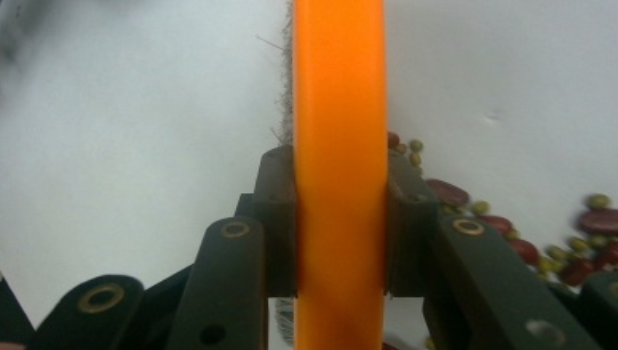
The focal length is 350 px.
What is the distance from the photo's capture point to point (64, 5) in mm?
199

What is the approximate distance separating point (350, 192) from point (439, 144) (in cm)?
7.3

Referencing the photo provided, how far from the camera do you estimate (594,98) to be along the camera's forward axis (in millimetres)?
114

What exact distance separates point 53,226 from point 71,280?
0.03 metres

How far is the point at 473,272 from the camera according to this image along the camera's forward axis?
0.06 metres

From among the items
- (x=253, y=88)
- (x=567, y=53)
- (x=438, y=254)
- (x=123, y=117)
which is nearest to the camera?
(x=438, y=254)

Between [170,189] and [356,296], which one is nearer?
[356,296]

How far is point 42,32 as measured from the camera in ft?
0.67

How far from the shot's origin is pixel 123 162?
18.1cm

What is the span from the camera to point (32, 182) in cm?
20.4

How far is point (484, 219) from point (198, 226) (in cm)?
12.2

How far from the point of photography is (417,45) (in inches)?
5.23

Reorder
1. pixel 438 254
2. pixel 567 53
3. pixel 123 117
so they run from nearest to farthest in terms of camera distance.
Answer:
pixel 438 254, pixel 567 53, pixel 123 117

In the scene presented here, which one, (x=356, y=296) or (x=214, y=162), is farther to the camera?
(x=214, y=162)

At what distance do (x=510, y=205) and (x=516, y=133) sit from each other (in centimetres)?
2.5

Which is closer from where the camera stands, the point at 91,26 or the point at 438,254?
the point at 438,254

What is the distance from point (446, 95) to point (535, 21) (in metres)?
0.04

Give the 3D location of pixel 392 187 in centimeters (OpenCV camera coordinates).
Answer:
(1.7, 0.3, 7.1)

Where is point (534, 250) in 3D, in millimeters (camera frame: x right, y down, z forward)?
(76, 25, 117)

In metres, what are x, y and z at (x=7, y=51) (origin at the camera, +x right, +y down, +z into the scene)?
(-0.191, -0.078, 0.216)

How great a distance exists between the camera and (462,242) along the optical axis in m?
0.06

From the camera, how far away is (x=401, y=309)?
0.13m

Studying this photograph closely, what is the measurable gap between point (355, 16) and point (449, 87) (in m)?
0.07
